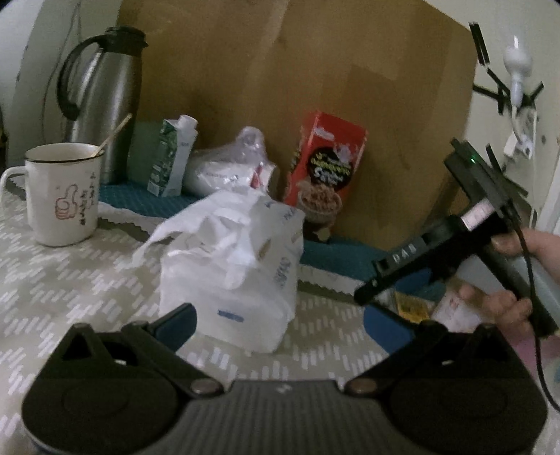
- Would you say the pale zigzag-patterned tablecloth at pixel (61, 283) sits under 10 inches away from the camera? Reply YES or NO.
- YES
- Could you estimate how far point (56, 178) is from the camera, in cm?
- Depth: 15.6 centimetres.
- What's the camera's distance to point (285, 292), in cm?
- 16.1 centimetres, roughly.
